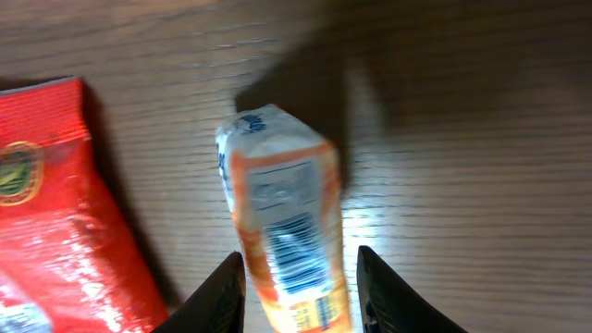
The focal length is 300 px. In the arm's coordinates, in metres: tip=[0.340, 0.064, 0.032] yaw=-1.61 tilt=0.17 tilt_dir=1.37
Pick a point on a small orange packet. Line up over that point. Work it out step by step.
Small orange packet: pixel (282, 213)
Where the gripper would land: (292, 275)
Error right in the image: about -0.002 m
Error up in the image: about 0.024 m
Image right, in the arm's axes = (cos(yaw), sin(yaw)) = (cos(-1.61), sin(-1.61)) = (-0.039, -0.999)
Image up, in the arm's axes = (-sin(yaw), cos(yaw)) = (0.999, -0.039)
Move = error right * image right + error up * image up = -0.002 * (-0.039, -0.999) + 0.024 * (0.999, -0.039) = (0.024, 0.001) m
New position = tip + move = (0.340, 0.064) + (0.024, 0.001) = (0.364, 0.065) m
Distance to move = sqrt(0.024^2 + 0.001^2) = 0.024 m
Lined up already (within 0.02 m)? 0.024 >= 0.02, so no
